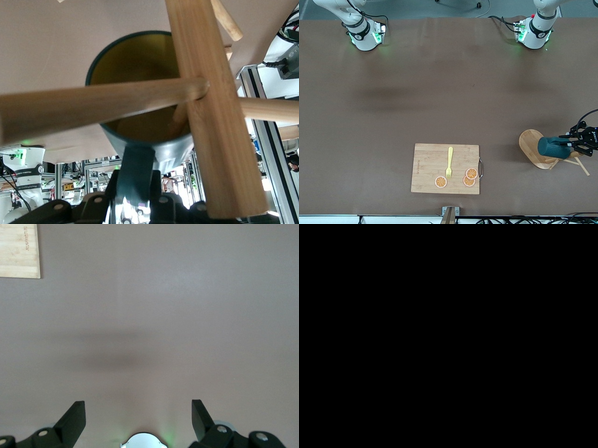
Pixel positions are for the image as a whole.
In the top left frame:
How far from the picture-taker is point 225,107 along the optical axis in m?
0.094

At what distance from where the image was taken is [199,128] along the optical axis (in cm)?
9.8

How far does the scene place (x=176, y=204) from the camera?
12.0 cm

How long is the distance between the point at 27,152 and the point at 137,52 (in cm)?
116.5

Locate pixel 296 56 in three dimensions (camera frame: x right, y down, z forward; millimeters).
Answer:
(368, -138, 551)

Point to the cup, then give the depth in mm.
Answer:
(142,127), 151 mm

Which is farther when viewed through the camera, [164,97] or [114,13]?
[114,13]

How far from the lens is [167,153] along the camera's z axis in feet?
0.437

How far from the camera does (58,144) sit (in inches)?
47.36

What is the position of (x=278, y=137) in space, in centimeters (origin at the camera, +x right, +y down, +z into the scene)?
(31.8, 6.4, 55.1)

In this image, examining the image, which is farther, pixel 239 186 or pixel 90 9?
pixel 90 9

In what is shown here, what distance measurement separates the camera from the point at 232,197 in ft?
0.285

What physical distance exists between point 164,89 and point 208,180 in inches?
1.69

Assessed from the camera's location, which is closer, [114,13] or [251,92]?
[114,13]

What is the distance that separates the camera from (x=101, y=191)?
0.130m

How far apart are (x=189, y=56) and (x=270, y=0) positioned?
0.382 meters

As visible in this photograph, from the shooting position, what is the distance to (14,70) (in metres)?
0.479

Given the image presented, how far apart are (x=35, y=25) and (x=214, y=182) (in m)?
0.389
